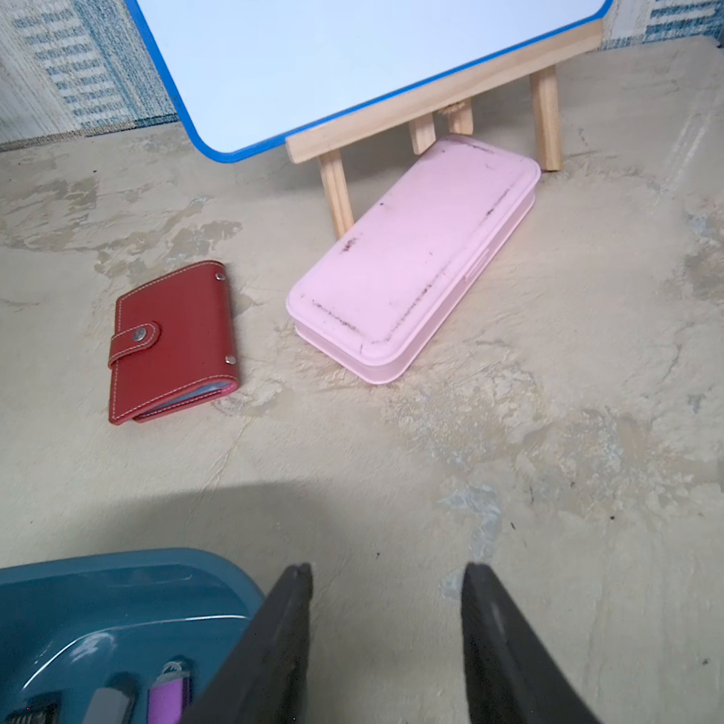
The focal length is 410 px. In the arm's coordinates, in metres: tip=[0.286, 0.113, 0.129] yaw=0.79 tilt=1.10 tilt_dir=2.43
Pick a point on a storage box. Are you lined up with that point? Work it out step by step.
Storage box: at (370, 303)
Where the gripper would land if lowered vertically: (419, 634)
Error right in the image ≈ -0.021 m
Error up in the image ≈ 0.159 m
Image right, in the arm's axes = (cos(yaw), sin(yaw)) = (cos(0.79), sin(0.79)) = (0.704, 0.710)
Image up, in the arm's axes = (-sin(yaw), cos(yaw)) = (-0.710, 0.704)
Move = error right · image right + error up · image up = -0.021 · (0.704, 0.710) + 0.159 · (-0.710, 0.704) = (-0.128, 0.097) m
Goal = tip + move = (0.286, 0.113) + (-0.128, 0.097) = (0.158, 0.210) m
Distance to move = √((-0.128)² + 0.097²) = 0.161 m
Lined up (within 0.02 m)? 0.161 ≥ 0.02, so no
